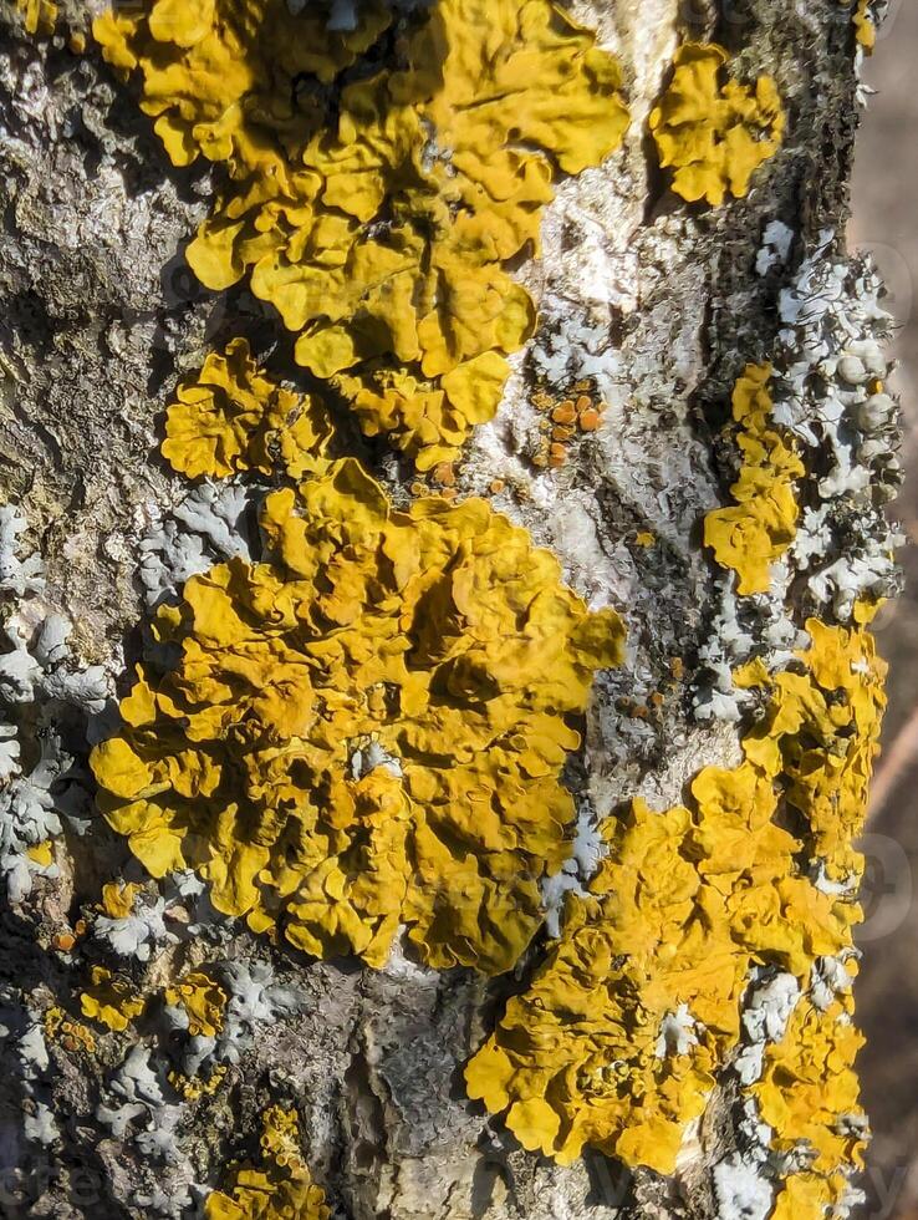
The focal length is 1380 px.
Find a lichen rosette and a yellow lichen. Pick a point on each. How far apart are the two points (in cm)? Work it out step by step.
Lichen rosette: pixel (365, 728), depth ≈ 10.7 cm
Yellow lichen: pixel (697, 926), depth ≈ 11.7 cm
Difference across the image ≈ 3.3 cm
Depth difference = 11.7 − 10.7 = 1.0 cm
Total distance = √(difference across the image² + depth difference²) = √(3.3² + 1.0²) = 3.4 cm
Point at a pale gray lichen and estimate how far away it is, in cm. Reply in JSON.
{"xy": [832, 446], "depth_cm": 11.9}
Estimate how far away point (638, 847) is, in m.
0.114
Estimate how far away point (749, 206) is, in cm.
11.1
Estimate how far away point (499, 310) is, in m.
0.102
